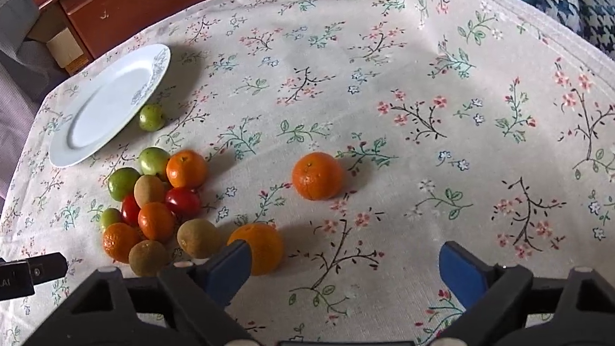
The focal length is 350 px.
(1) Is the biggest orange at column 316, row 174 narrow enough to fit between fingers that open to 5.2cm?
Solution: Yes.
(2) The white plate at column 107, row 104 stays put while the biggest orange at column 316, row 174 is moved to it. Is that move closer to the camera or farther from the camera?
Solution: Farther.
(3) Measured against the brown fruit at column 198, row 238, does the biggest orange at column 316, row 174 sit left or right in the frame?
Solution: Right.
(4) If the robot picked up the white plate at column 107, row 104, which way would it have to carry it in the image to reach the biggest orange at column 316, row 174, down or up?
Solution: Down.
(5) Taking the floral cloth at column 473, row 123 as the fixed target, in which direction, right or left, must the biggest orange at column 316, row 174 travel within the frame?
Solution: Right.
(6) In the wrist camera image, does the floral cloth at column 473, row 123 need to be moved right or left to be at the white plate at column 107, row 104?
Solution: Left.
